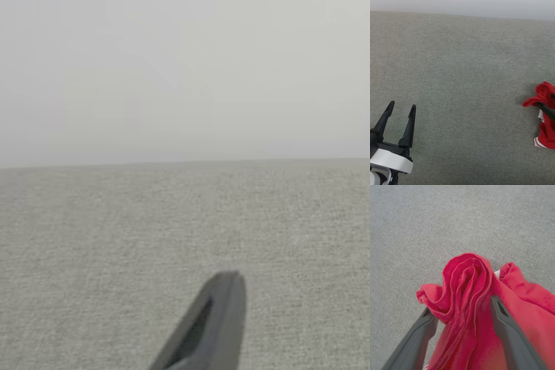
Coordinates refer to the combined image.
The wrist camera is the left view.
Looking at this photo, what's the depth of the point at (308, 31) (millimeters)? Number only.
547
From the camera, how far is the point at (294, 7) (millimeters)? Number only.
538
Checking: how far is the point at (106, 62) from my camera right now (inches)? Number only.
23.1
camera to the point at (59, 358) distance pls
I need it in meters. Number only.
0.285
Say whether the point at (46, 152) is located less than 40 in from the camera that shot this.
Yes.
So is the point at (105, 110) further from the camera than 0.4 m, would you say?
Yes.
